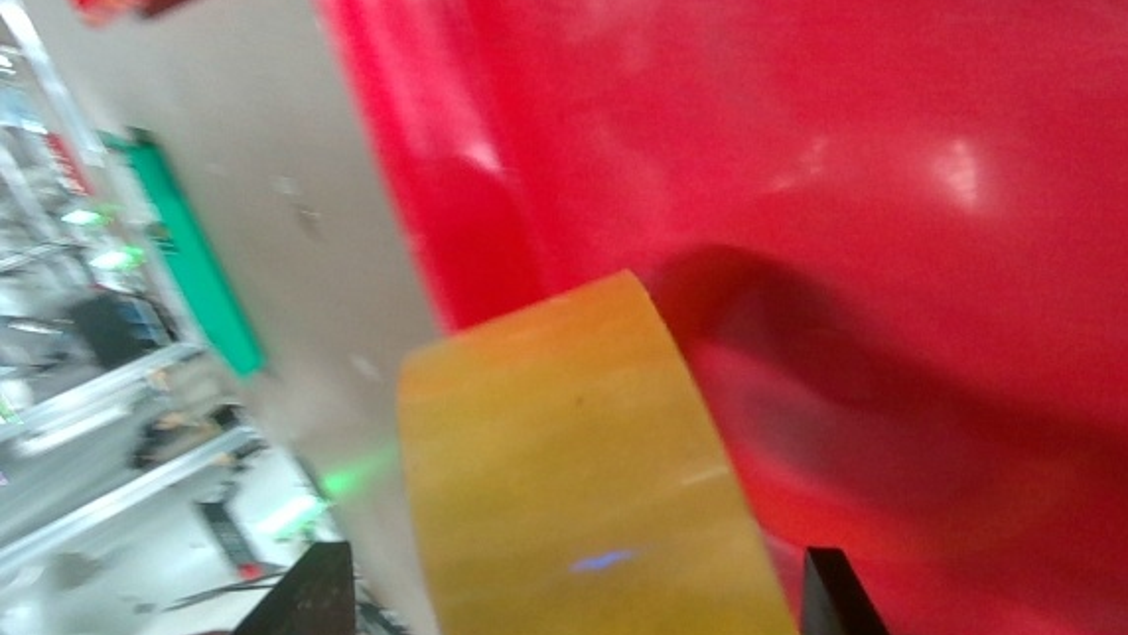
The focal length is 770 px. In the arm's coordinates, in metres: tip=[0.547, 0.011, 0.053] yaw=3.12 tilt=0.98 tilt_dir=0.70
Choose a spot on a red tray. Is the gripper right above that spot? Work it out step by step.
Red tray: pixel (896, 87)
Spot straight below the gripper: (752, 430)
Gap right in the image ≈ 0.017 m
Gap up in the image ≈ 0.098 m
Image right, in the arm's axes = (cos(yaw), sin(yaw)) = (cos(3.12), sin(3.12)) = (-1.000, 0.022)
Image up, in the arm's axes = (-sin(yaw), cos(yaw)) = (-0.022, -1.000)
Move = gap right × image right + gap up × image up = 0.017 × (-1.000, 0.022) + 0.098 × (-0.022, -1.000) = (-0.019, -0.098) m
New position = tip + move = (0.547, 0.011) + (-0.019, -0.098) = (0.528, -0.087) m
Length of the move = √((-0.019)² + (-0.098)²) = 0.100 m
Lined up (within 0.02 m)? 0.100 ≥ 0.02, so no
